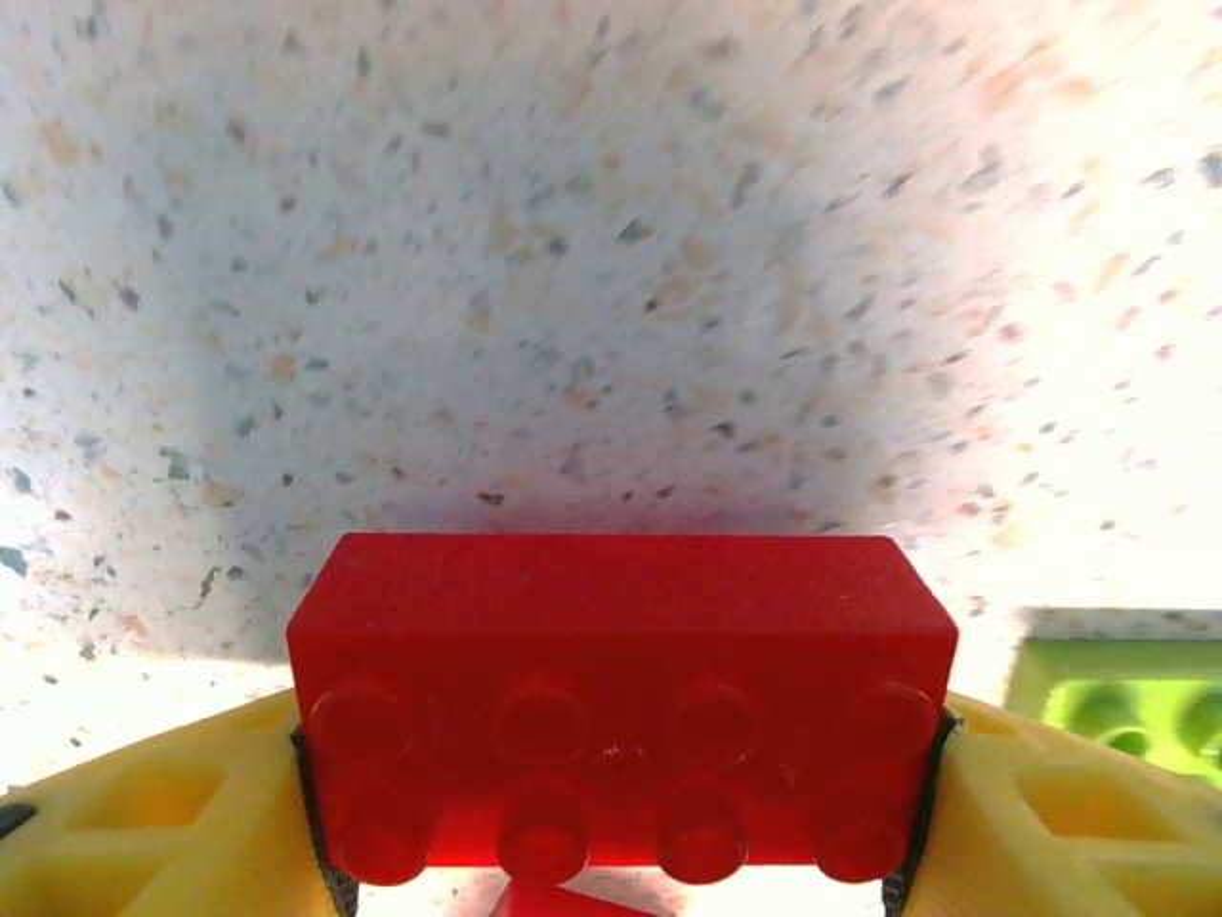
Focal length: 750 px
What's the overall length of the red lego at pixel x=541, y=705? 6.4 cm
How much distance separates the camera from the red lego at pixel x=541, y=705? 7.3 cm
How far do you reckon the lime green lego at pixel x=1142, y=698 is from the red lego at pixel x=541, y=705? 8.5 cm
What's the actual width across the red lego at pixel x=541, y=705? 3.7 cm
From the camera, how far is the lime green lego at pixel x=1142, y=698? 10.1 cm
